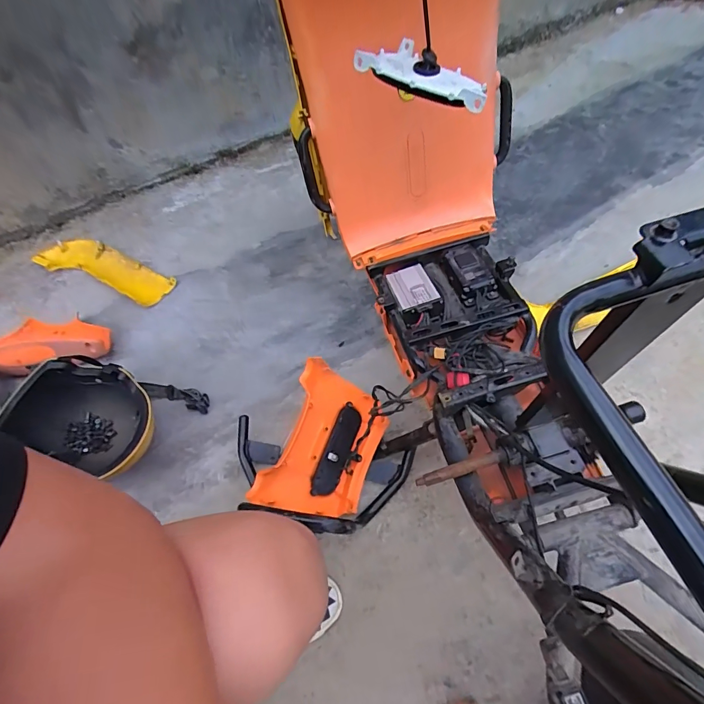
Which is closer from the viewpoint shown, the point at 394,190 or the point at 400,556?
the point at 400,556

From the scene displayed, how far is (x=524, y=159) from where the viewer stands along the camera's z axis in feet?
4.030

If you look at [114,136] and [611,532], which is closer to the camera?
[611,532]

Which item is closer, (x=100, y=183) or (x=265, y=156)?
(x=100, y=183)

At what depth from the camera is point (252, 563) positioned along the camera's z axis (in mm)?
240

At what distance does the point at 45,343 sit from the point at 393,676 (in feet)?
2.934

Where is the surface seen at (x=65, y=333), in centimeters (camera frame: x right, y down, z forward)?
(-65.8, -4.2, 91.0)

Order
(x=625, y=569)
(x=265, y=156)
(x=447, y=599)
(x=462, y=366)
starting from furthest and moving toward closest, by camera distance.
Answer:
(x=265, y=156), (x=447, y=599), (x=462, y=366), (x=625, y=569)

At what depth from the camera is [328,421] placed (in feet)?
2.301

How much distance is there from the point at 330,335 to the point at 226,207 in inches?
22.29

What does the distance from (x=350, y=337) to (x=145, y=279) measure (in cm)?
56.5

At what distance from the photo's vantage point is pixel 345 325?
0.923m

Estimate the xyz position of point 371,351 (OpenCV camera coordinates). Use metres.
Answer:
(0.043, -0.001, 0.888)

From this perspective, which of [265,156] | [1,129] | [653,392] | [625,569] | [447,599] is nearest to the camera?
[625,569]

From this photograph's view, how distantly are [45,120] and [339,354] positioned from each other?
3.107ft

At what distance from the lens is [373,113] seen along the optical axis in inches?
29.67

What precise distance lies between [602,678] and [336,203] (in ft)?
3.680

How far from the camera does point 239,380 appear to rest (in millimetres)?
861

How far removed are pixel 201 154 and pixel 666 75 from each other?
167.7cm

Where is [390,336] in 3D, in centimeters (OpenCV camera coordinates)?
(7.0, -2.9, 72.5)

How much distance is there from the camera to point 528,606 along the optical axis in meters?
0.612

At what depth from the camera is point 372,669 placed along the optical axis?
0.592 m

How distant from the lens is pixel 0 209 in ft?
3.521
